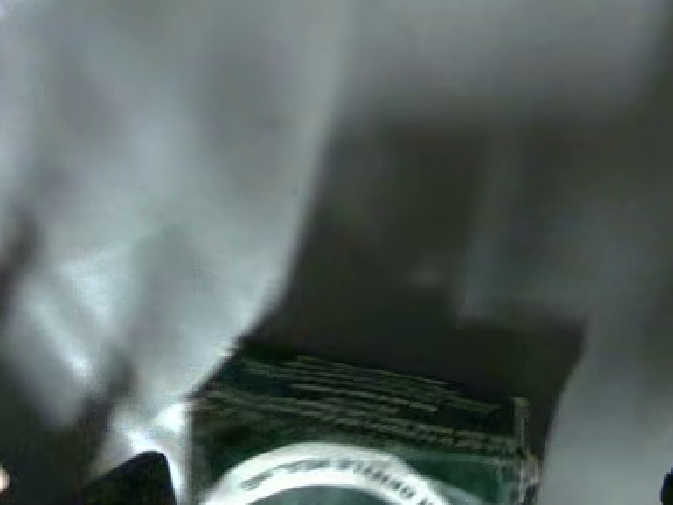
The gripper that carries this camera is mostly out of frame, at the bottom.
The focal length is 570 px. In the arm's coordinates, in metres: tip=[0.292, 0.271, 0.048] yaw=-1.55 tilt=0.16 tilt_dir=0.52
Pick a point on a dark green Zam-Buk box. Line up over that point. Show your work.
Dark green Zam-Buk box: at (359, 479)
Where the gripper would land: (409, 468)
Error right in the picture ≈ -0.009 m
Error up in the picture ≈ -0.004 m
Picture right, in the arm's axes = (cos(yaw), sin(yaw)) = (cos(-1.55), sin(-1.55)) = (0.021, -1.000)
Picture up, in the arm's axes = (-sin(yaw), cos(yaw)) = (1.000, 0.021)
Move = error right * picture right + error up * picture up = -0.009 * (0.021, -1.000) + (-0.004) * (1.000, 0.021) = (-0.004, 0.009) m
Target = tip + move = (0.292, 0.271) + (-0.004, 0.009) = (0.288, 0.280) m
Length of the move = sqrt((-0.004)^2 + 0.009^2) = 0.010 m
Lined up to begin with (within 0.02 m)? 0.010 < 0.02, so yes
